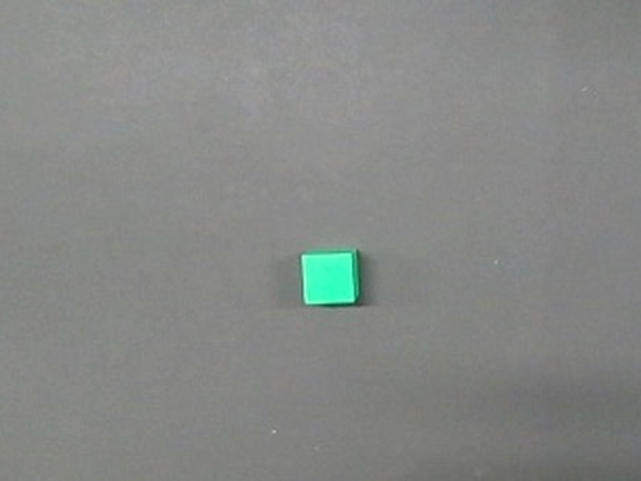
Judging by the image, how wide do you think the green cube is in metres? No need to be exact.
0.04 m
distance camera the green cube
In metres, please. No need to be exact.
0.57 m
